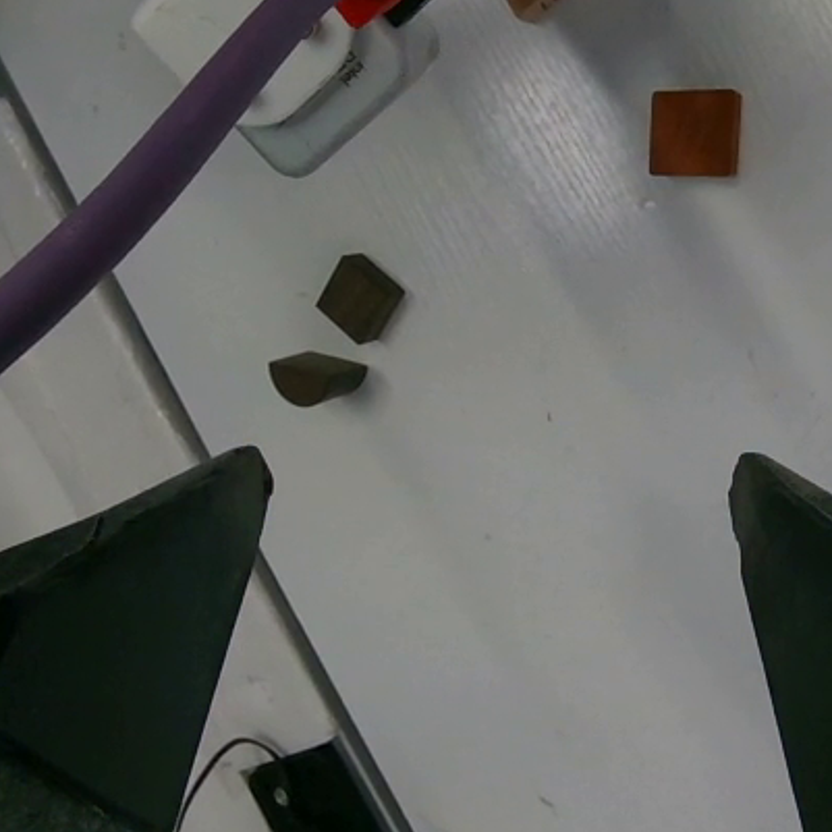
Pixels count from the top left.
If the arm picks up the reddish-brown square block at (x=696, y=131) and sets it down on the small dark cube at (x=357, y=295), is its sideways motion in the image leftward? yes
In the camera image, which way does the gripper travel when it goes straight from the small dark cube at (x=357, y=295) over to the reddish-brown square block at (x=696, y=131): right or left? right
